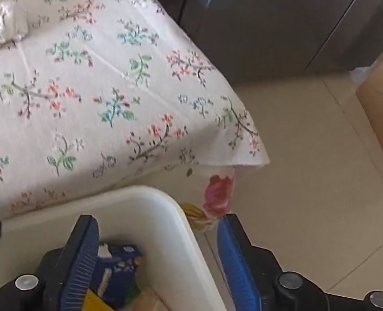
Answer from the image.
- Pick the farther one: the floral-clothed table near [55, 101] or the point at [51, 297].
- The floral-clothed table near [55, 101] is deeper.
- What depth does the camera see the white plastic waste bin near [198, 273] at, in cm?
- Close to 27.6 centimeters.
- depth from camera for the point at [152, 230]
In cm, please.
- The point at [152, 230] sits about 34.1 centimeters away.
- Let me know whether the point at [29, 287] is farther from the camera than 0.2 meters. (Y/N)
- N
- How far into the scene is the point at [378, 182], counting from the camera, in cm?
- I'd estimate 79.6 centimeters.
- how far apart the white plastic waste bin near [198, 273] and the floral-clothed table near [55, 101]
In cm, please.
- Estimated: 20.5 centimeters.
